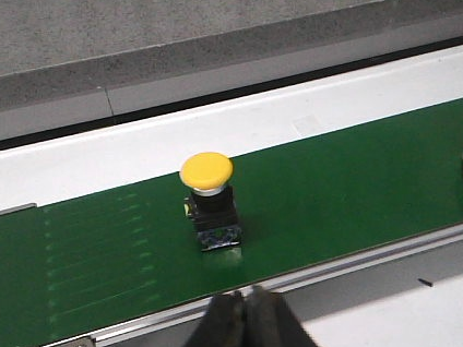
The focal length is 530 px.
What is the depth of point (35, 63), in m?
0.608
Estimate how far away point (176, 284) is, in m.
0.404
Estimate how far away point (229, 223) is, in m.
0.407
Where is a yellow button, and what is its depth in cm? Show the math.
Pixel: (206, 171)
Opposite edges: (180, 170), (232, 170)
Apparent size = 232 - 180 = 52 px
Physical size ≈ 3.7 cm
Distance from the camera = focal length * physical size / apparent size = 530 * 3.7 / 52 = 37.7 cm
